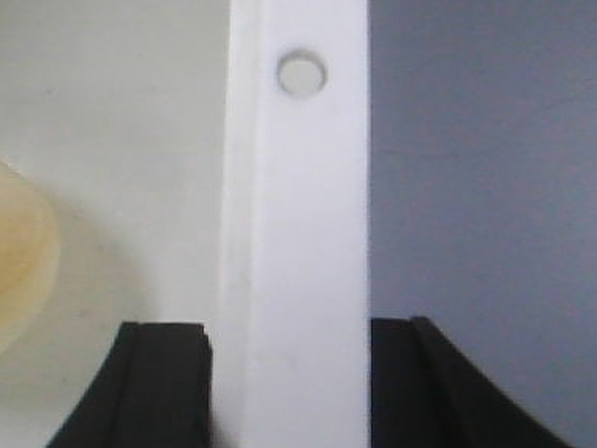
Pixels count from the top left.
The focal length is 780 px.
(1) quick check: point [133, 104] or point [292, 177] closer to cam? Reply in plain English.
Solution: Between point [133, 104] and point [292, 177], the one more in the foreground is point [292, 177].
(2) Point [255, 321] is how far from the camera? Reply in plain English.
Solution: In camera coordinates, point [255, 321] has a depth of 3.3 inches.
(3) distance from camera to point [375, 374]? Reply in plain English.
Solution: In camera coordinates, point [375, 374] has a depth of 3.8 inches.
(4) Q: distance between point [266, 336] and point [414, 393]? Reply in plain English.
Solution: The real-world distance between point [266, 336] and point [414, 393] is approximately 0.9 inches.
